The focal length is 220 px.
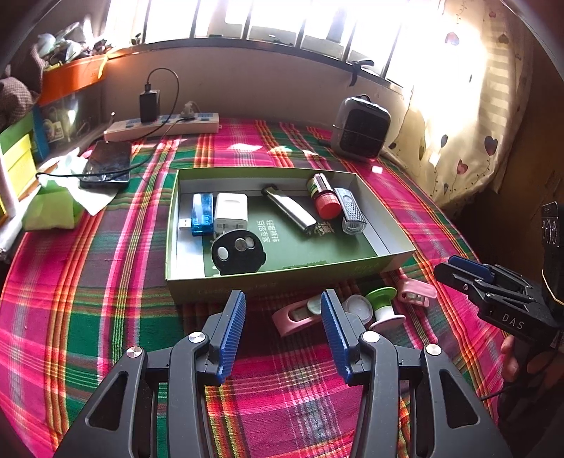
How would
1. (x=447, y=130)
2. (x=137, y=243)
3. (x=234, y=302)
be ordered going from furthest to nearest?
(x=447, y=130), (x=137, y=243), (x=234, y=302)

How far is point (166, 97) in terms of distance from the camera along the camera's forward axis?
417mm

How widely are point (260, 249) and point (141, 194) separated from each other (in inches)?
6.77

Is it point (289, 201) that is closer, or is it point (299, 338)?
point (299, 338)

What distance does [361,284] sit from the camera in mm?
203

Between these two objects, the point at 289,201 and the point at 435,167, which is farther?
the point at 435,167

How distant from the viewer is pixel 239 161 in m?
0.32

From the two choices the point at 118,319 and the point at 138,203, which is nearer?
the point at 118,319

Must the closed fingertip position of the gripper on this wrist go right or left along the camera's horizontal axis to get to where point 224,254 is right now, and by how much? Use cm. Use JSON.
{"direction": "left", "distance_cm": 4.5}

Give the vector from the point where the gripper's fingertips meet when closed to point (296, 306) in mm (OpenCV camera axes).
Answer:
(11, 14, 21)

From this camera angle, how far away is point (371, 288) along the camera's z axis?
0.664ft

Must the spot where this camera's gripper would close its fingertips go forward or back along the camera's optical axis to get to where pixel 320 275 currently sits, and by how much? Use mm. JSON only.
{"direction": "forward", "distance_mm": 42}

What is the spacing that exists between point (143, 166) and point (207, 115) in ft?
0.70

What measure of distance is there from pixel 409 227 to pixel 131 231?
1.229 feet

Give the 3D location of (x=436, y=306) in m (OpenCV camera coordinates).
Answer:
(0.184, 0.080, 0.201)

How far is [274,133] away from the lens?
17.59 inches

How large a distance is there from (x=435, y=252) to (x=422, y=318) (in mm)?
137

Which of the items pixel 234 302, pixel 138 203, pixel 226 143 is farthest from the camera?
pixel 226 143

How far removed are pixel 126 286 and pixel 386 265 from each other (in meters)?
0.25

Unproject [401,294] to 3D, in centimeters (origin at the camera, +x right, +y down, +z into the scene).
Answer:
(12.1, 5.5, 19.0)

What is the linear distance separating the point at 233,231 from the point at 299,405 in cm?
14.6

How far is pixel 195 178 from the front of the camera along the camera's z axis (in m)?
0.23

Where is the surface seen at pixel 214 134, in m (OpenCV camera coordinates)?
(-0.134, -0.209, 0.384)

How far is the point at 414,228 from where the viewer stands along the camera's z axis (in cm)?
30.0

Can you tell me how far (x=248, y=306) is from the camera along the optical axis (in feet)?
0.54

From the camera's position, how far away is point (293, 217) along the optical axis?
236 millimetres

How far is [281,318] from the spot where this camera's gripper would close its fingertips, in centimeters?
2.6
